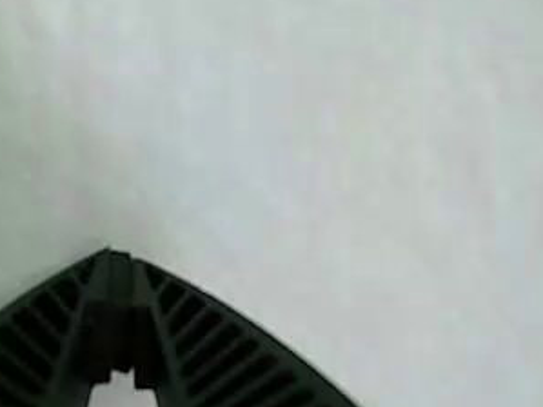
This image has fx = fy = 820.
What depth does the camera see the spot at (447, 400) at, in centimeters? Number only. 13.2
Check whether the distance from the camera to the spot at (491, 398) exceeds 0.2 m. no
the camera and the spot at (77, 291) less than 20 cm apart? yes
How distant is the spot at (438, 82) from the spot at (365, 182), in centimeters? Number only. 1.8
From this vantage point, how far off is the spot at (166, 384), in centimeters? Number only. 10.0
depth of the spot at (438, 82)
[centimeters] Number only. 12.1
